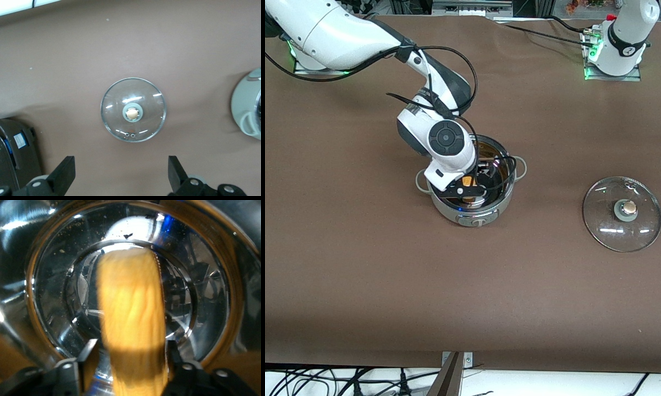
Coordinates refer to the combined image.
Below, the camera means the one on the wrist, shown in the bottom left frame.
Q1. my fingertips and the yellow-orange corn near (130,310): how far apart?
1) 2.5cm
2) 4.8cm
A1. 2) 4.8cm

